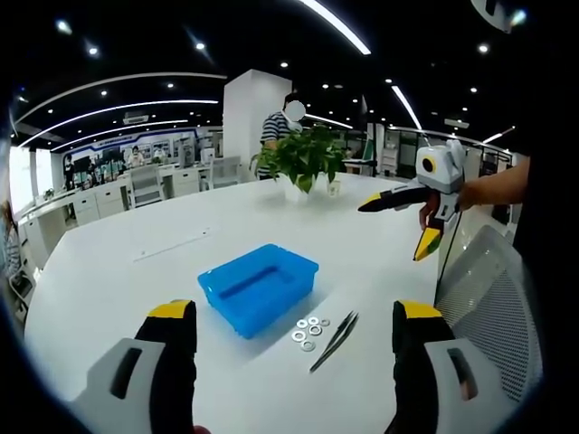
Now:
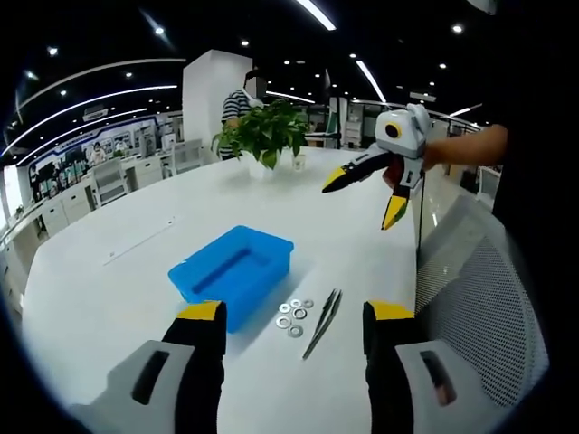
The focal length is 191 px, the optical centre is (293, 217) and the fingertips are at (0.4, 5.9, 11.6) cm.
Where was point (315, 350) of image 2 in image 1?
[324, 365]
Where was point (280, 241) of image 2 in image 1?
[307, 262]
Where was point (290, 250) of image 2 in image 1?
[315, 271]
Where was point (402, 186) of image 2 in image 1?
[436, 219]
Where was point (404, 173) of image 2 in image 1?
[440, 207]
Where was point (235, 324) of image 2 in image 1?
[250, 332]
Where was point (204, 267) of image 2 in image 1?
[232, 277]
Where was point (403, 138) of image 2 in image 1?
[438, 172]
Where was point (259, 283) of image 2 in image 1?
[281, 297]
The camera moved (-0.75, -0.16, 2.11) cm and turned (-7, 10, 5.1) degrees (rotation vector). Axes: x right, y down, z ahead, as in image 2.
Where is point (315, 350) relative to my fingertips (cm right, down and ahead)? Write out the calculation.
In image 1: (324, 365)
Lens distortion: too large to triangulate
Estimated depth ≈ 18.6 cm
Right of the camera ≈ 2.6 cm
Down from the camera ≈ 15.9 cm
From the fingertips = (right, down, depth) − fingertips = (2.6, 15.9, 18.6) − (0.4, 5.9, 11.6) = (2.2, 10.0, 7.0) cm
Between the fingers? no
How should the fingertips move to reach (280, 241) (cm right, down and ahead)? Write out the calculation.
In image 1: (307, 262)
Lens distortion: small
Corrected for the turn = (307, 262) rotated by (7, -10, -5.1) degrees = (276, 238)
Shift in x = 276 − 280 = -4 px, too small to triangulate
Estimated depth ≈ 30.6 cm
Right of the camera = (x − centre x) × depth / focal length = (280 − 293) × 30.6 / 191 = -2.1 cm
Down from the camera = (y − centre y) × depth / focal length = (241 − 217) × 30.6 / 191 = 3.8 cm
From the fingertips = (right, down, depth) − fingertips = (-2.1, 3.8, 30.6) − (0.4, 5.9, 11.6) = (-2.5, -2.1, 19.0) cm
Between the fingers? no
